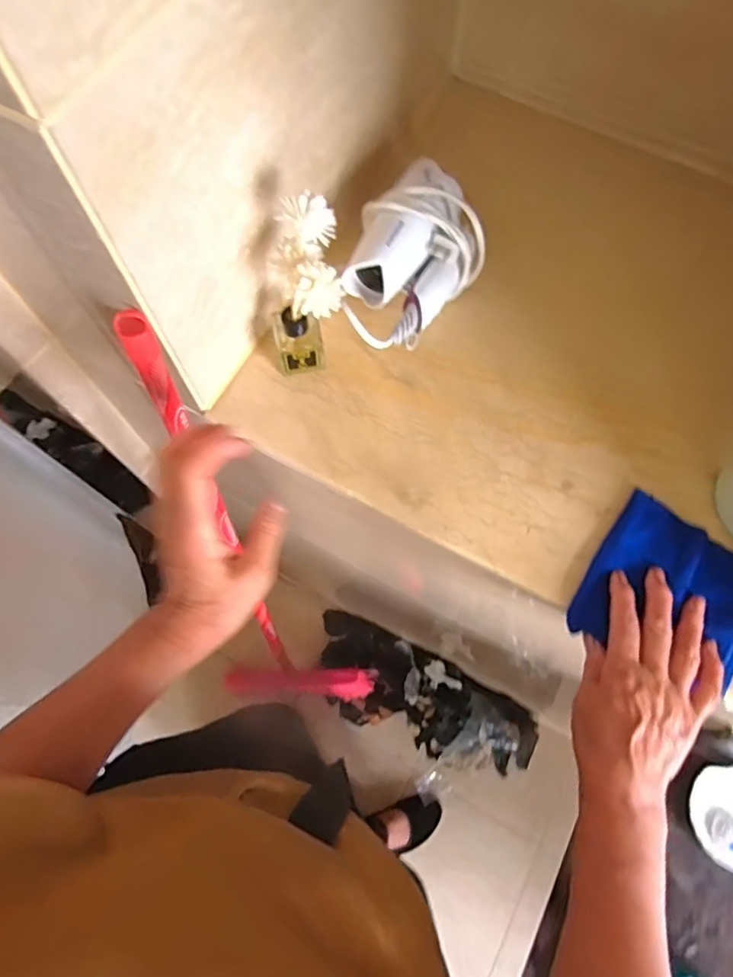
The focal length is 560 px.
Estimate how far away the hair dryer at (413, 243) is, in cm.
50.8
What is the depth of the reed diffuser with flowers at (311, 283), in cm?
45.8
